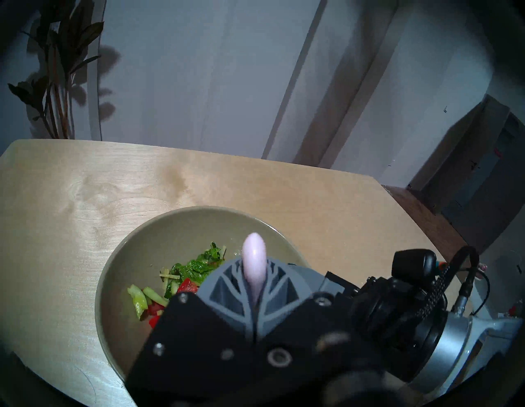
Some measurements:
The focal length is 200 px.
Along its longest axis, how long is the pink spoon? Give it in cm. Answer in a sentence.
Measured along its longest side, the pink spoon is about 3.7 centimetres.
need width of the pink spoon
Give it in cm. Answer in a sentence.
Width-wise, the pink spoon comes in at 1.3 centimetres.
